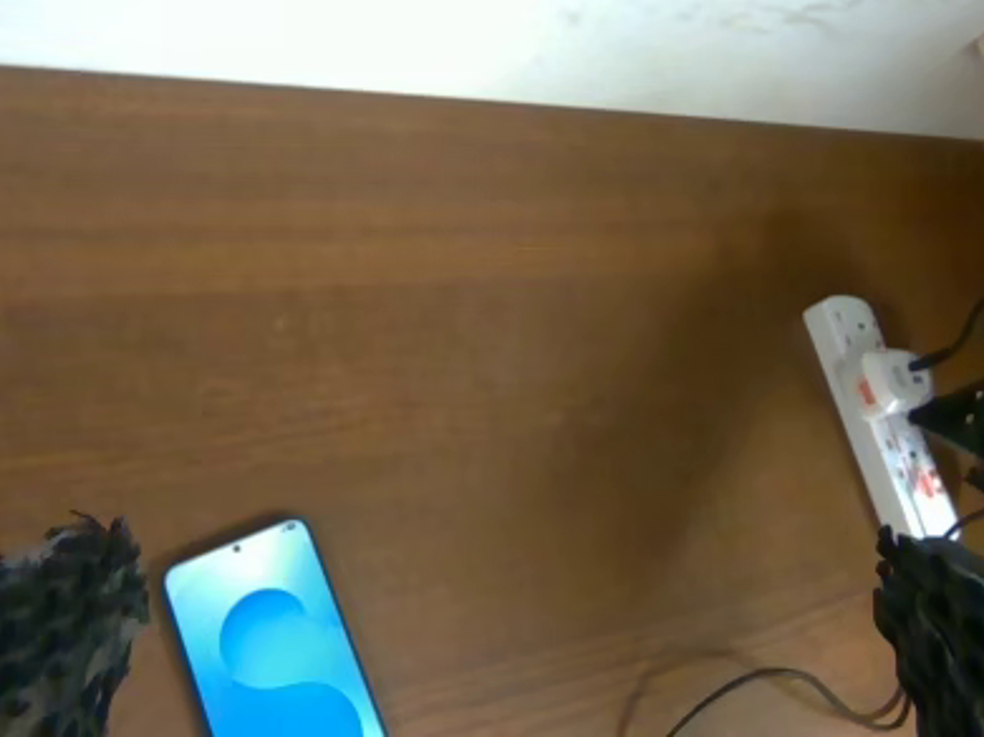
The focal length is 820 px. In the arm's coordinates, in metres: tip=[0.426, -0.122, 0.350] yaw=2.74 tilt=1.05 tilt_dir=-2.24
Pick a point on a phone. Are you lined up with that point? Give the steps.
Phone: pixel (276, 670)
Going straight down, the gripper lands at: (189, 709)
Gap right in the image ~ 0.036 m
Gap up in the image ~ 0.017 m
Image right, in the arm's axes = (cos(yaw), sin(yaw)) = (cos(2.74), sin(2.74)) = (-0.920, 0.391)
Image up, in the arm's axes = (-sin(yaw), cos(yaw)) = (-0.391, -0.920)
Move = gap right * image right + gap up * image up = 0.036 * (-0.920, 0.391) + 0.017 * (-0.391, -0.920) = (-0.040, -0.002) m
Goal = tip + move = (0.426, -0.122) + (-0.040, -0.002) = (0.386, -0.124) m
Length of the move = sqrt((-0.040)**2 + (-0.002)**2) = 0.040 m
Lined up (within 0.02 m)? 0.040 >= 0.02, so no
